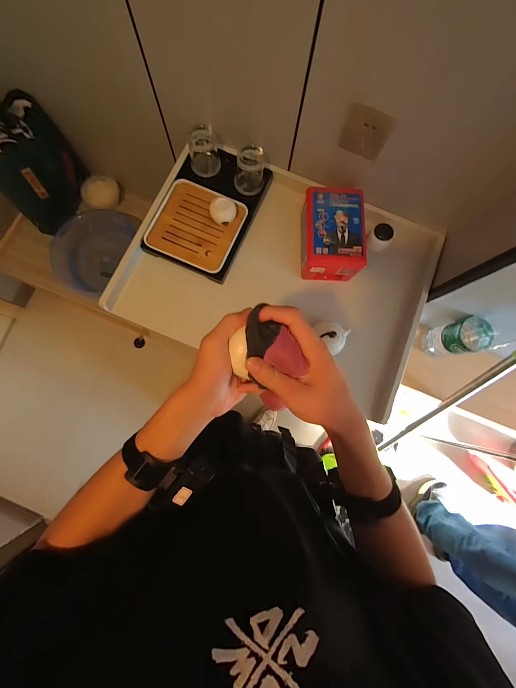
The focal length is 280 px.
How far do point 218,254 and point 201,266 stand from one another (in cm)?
5.1

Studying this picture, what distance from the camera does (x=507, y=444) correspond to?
134.6cm

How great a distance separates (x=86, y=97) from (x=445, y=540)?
2171 millimetres

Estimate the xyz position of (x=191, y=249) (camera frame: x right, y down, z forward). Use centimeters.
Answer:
(-16.1, -22.8, 66.9)

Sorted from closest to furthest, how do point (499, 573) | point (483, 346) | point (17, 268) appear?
point (483, 346)
point (499, 573)
point (17, 268)

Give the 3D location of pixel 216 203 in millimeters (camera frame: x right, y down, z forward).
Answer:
(-97, -330, 648)

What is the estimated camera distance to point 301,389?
0.280 metres

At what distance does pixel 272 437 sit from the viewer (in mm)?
557

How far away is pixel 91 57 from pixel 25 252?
2.291ft

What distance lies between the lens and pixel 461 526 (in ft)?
3.520

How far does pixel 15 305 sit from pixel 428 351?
1.839 metres

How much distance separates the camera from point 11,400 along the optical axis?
1547 mm

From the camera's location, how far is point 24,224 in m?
1.014

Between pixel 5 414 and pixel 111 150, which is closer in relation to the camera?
pixel 111 150

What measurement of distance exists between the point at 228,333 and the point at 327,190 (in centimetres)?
53.8

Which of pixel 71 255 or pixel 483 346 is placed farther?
pixel 71 255

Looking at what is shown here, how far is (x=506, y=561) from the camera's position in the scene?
892 mm

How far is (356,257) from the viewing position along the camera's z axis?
2.028 ft

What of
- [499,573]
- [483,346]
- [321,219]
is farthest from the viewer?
[499,573]

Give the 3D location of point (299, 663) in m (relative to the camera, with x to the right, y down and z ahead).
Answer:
(0.027, 0.208, 0.180)

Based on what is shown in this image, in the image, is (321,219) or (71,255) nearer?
(321,219)

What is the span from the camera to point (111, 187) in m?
1.039

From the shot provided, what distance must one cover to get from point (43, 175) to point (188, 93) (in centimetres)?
55.5
